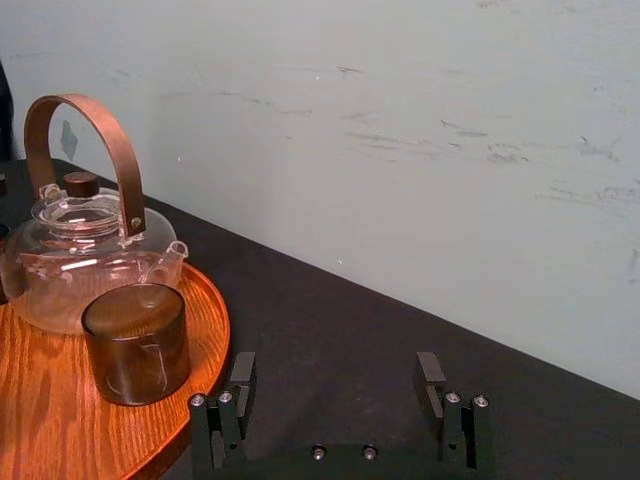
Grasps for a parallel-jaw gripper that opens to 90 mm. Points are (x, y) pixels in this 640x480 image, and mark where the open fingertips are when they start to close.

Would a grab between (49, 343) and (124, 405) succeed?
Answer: No

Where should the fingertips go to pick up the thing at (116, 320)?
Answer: [[68, 356], [201, 329]]

